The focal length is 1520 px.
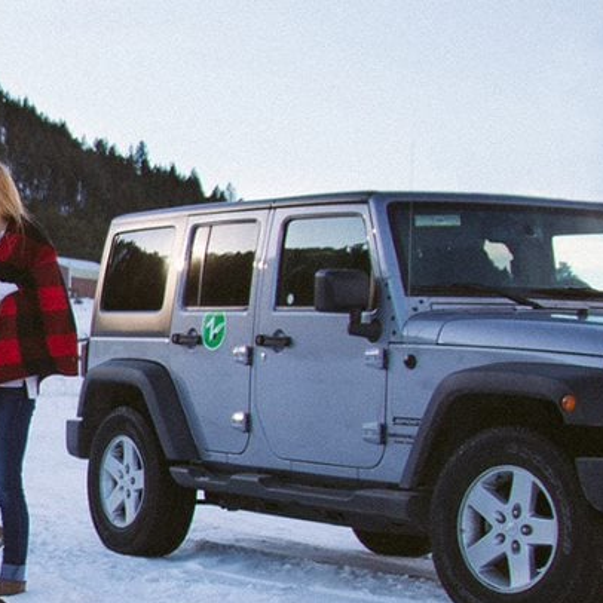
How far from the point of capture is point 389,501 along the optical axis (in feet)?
22.0

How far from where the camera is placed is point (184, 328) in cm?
838

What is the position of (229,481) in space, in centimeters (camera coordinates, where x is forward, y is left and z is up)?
(772, 37, -92)

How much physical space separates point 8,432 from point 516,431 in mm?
2169

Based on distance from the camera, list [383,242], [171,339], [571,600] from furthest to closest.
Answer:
[171,339] > [383,242] > [571,600]

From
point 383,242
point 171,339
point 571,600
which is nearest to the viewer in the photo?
point 571,600

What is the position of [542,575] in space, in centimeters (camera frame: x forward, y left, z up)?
(600, -95, -108)

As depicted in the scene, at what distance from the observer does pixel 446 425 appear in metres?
6.63

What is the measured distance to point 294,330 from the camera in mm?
7524

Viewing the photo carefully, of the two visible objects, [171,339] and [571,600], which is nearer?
[571,600]

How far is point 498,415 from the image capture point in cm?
648

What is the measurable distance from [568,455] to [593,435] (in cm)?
13

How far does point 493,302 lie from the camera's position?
274 inches

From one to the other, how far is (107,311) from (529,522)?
3850 millimetres

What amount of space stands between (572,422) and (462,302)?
50.0 inches

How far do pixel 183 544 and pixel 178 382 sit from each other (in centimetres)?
121

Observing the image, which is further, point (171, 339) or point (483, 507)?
point (171, 339)

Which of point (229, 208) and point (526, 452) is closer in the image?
point (526, 452)

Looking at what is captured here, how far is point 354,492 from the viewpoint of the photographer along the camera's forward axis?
703 cm

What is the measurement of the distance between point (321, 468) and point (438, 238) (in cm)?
124

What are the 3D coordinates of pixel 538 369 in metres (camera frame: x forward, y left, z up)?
(6.08, -0.94, -0.27)

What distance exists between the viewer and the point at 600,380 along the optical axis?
5863 millimetres

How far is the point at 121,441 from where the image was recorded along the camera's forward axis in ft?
28.3
